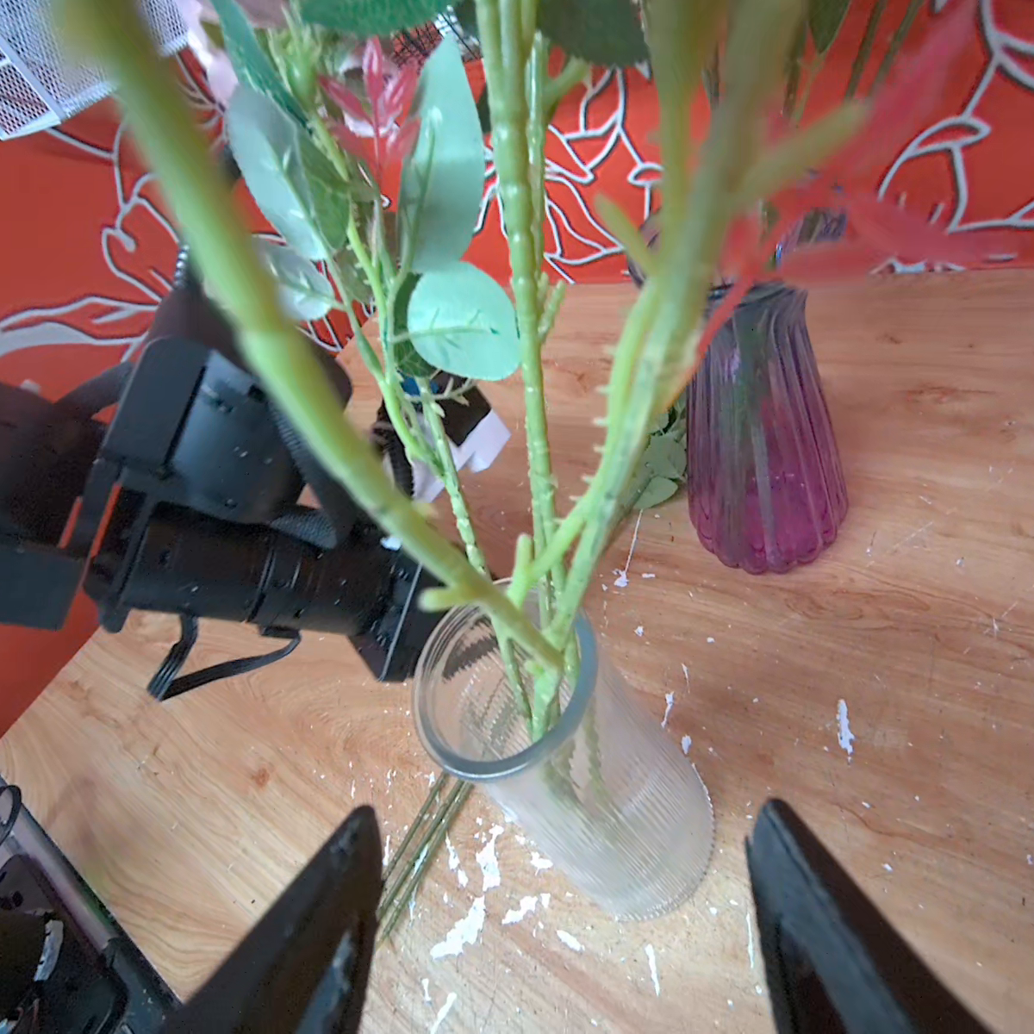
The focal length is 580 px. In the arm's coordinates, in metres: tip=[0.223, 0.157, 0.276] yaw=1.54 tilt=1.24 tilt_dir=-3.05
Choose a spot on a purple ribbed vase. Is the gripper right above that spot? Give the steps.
Purple ribbed vase: at (760, 449)
Going straight down, the gripper lands at: (756, 988)
Offset right in the picture: about 0.064 m
Offset up in the picture: about 0.217 m
Picture right, in the arm's axes = (cos(yaw), sin(yaw)) = (cos(1.54), sin(1.54)) = (0.031, 1.000)
Picture up, in the arm's axes = (-sin(yaw), cos(yaw)) = (-1.000, 0.031)
Move = offset right * picture right + offset up * picture up = 0.064 * (0.031, 1.000) + 0.217 * (-1.000, 0.031) = (-0.215, 0.071) m
New position = tip + move = (0.223, 0.157) + (-0.215, 0.071) = (0.008, 0.228) m
Length of the move = sqrt((-0.215)^2 + 0.071^2) = 0.226 m
Lined up (within 0.02 m)? 0.226 >= 0.02, so no
